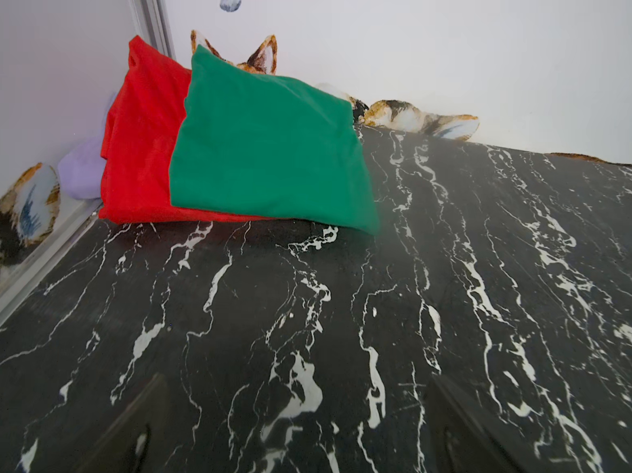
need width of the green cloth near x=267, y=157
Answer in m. 0.208 metres.
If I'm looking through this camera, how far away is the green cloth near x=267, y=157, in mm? 279 millimetres.
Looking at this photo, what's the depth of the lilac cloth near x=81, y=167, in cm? 29.5 centimetres.
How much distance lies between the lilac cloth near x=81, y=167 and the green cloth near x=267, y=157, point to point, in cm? 20.5 centimetres.
